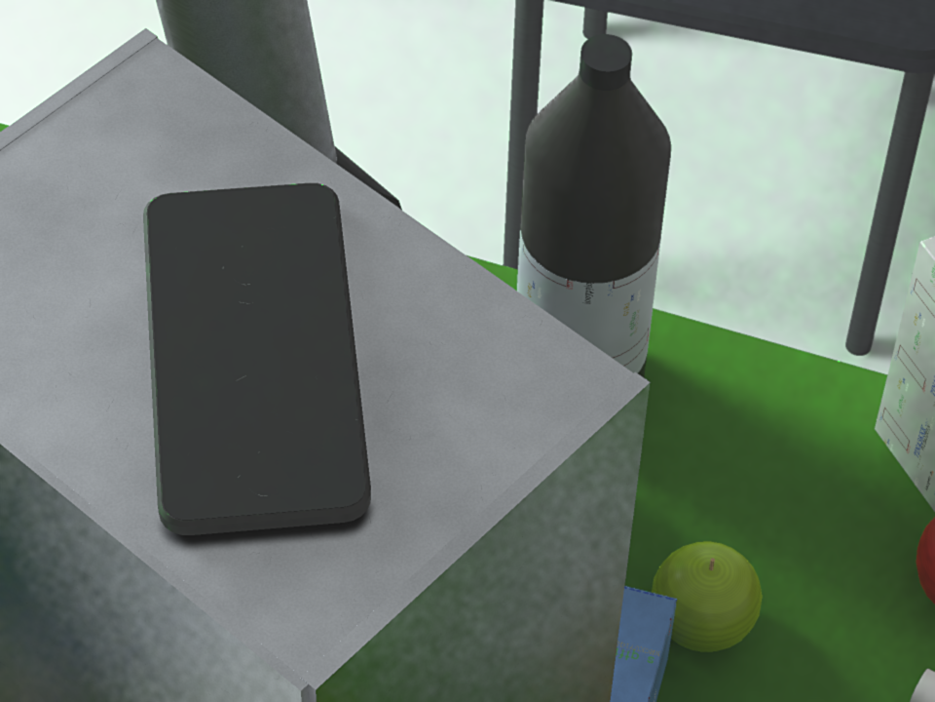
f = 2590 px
[INFO] shallower of pixel (88, 297) and the bottle at (596, 205): pixel (88, 297)
[INFO] lens-to-phone at (253, 361) distance: 0.95 m
[INFO] est. distance pixel (674, 610) to the bottle at (596, 205): 0.25 m
[INFO] pixel (808, 387) range from camera: 1.74 m
[INFO] farther-by pixel (674, 208) vs pixel (240, 110): 1.86 m
[INFO] straight-line distance pixel (274, 49) to the phone at (253, 361): 0.51 m
[INFO] depth at pixel (274, 49): 1.43 m
[INFO] pixel (674, 208) to pixel (914, 346) dist: 1.28 m
